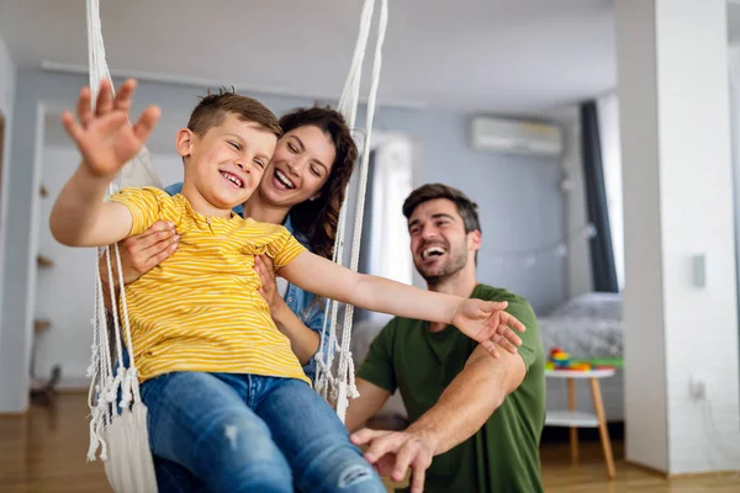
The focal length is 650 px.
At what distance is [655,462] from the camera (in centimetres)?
275

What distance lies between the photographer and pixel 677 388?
2709mm

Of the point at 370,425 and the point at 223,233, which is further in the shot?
the point at 370,425

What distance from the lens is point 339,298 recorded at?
3.99 feet

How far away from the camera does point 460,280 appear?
1.69 meters

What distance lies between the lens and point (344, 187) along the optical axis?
1.55m

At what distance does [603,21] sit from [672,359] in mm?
1895

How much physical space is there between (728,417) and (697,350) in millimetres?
323

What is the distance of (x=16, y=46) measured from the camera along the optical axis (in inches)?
154

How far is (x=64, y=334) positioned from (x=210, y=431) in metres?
6.16

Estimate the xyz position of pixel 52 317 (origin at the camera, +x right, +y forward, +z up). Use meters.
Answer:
(-3.10, 6.31, -0.69)

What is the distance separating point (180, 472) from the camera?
39.6 inches

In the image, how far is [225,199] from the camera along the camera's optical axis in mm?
1146

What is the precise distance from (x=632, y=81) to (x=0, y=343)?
159 inches

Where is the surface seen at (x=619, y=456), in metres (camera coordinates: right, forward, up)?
(1.19, 3.08, -1.00)

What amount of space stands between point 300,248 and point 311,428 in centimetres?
39

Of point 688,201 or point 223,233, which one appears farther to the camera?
point 688,201

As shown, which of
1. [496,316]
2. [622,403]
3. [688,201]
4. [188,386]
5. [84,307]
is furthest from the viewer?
[84,307]

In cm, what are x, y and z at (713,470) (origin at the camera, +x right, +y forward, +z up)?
(145, 274, -95)

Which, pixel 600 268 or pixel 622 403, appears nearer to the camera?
pixel 622 403

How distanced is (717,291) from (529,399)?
1.72 metres

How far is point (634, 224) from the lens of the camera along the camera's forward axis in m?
2.91

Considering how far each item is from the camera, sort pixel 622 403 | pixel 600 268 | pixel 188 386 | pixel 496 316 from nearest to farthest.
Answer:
pixel 188 386
pixel 496 316
pixel 622 403
pixel 600 268
